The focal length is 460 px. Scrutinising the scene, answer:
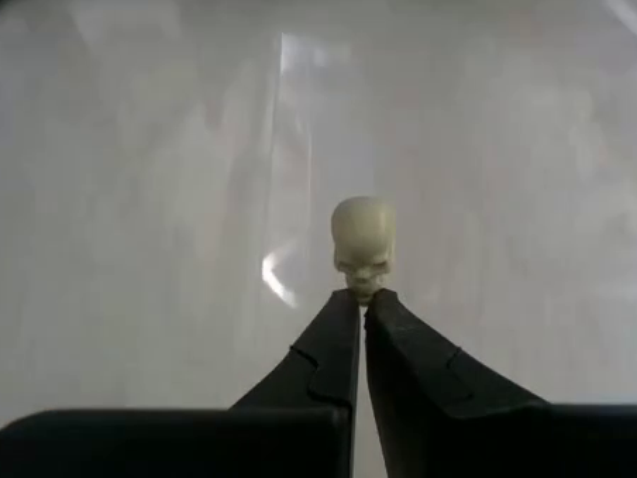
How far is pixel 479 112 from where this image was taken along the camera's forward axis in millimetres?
265

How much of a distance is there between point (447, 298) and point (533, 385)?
0.141 ft

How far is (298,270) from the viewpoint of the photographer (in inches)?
7.47

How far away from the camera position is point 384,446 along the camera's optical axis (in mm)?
88

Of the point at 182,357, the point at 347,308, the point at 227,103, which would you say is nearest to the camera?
the point at 347,308

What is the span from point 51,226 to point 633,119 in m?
0.313

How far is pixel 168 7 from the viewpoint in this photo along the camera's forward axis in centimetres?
35.9

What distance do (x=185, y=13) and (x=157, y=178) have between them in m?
0.193

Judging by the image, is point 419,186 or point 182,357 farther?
point 419,186

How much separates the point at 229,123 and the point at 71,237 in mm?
103

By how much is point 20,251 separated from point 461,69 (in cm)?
26.8

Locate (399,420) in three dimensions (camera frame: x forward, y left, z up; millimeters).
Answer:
(77, -14, -31)

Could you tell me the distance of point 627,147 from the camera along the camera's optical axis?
24.3 cm

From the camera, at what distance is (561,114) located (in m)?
0.262

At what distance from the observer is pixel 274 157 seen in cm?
23.7

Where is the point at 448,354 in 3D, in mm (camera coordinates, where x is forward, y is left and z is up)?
(74, -21, -19)

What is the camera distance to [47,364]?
162 mm

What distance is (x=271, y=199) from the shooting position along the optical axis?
21.7cm

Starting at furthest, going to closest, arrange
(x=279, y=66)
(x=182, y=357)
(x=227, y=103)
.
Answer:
1. (x=279, y=66)
2. (x=227, y=103)
3. (x=182, y=357)

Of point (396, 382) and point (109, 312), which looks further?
point (109, 312)

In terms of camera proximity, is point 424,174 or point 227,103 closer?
point 424,174

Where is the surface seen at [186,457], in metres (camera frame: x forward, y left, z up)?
(0.034, 0.010, -0.016)

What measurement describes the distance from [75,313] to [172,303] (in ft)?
0.121
